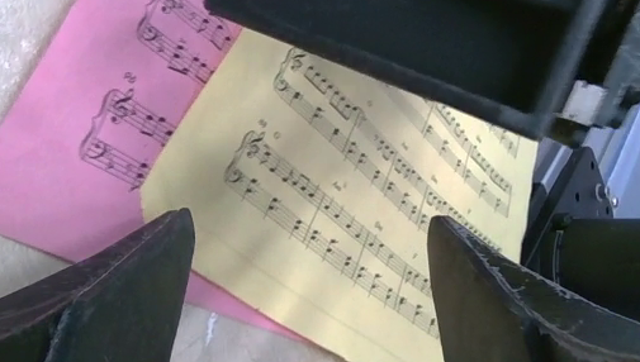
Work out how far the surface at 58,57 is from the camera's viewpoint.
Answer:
about 149 mm
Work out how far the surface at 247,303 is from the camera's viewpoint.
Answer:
about 190 mm
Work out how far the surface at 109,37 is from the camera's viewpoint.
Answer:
about 159 mm
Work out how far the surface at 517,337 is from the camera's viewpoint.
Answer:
about 77 mm
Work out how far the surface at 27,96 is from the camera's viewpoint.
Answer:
about 144 mm
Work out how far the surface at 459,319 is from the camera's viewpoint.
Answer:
about 111 mm
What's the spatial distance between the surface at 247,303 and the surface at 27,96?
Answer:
about 94 mm
